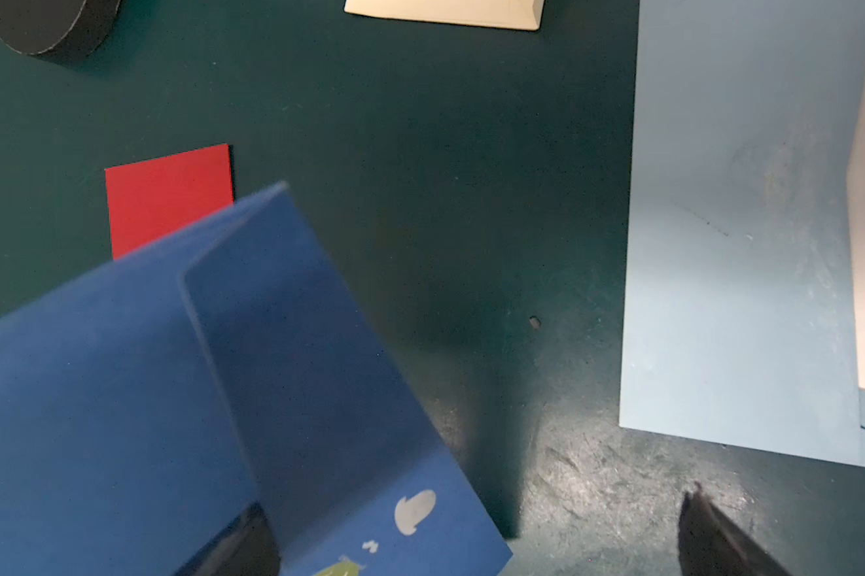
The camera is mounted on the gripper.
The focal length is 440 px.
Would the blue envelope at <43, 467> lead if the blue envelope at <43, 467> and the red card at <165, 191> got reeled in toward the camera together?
yes
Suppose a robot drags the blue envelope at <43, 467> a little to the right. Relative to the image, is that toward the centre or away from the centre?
toward the centre
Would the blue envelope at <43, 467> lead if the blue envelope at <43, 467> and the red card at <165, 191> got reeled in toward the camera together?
yes
